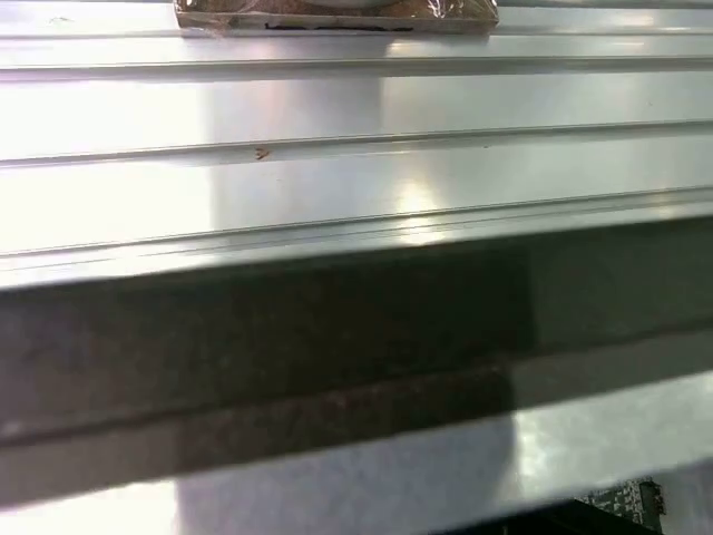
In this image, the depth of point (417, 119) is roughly 8.9 in.
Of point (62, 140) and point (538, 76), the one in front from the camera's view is point (62, 140).
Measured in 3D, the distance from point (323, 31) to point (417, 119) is 2.5 in.
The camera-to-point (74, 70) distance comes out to 7.6 in.
